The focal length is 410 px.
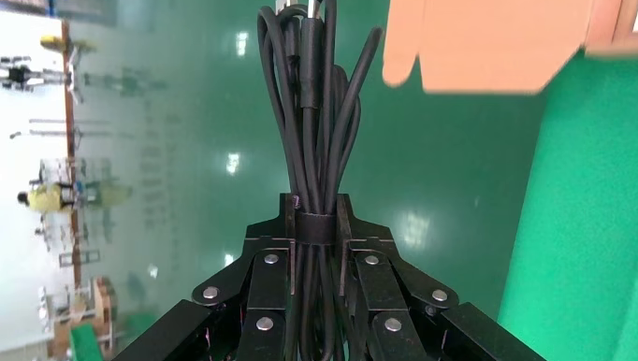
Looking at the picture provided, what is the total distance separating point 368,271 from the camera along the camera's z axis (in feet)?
0.38

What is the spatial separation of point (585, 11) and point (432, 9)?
6.35 inches

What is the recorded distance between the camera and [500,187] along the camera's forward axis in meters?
0.51

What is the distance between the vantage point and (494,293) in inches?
20.43

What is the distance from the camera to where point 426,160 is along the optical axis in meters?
0.59

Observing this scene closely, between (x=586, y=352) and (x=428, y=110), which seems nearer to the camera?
(x=586, y=352)

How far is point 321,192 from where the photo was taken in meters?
0.16

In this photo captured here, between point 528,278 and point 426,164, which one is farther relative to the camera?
point 426,164

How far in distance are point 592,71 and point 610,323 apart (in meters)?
0.26

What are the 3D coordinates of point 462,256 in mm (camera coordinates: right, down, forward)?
(190, 102, 550)

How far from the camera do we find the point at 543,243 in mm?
473

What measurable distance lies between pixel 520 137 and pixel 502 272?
16.4 centimetres

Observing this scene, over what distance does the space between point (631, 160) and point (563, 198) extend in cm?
7.0

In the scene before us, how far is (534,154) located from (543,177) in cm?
2.7

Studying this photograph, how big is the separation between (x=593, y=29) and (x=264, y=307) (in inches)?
17.08

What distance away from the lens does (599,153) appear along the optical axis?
1.413 feet

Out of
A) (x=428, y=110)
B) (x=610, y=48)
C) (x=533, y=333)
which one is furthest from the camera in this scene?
(x=428, y=110)

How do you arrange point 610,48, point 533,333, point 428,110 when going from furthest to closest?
point 428,110 → point 533,333 → point 610,48

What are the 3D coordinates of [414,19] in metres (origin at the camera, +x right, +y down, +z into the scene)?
(0.117, -0.199, 0.521)

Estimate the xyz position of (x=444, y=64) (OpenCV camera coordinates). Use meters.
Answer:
(0.146, -0.136, 0.493)

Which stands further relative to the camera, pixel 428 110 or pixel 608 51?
pixel 428 110

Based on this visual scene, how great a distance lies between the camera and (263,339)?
87 mm

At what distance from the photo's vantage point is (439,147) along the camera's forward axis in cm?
57.0
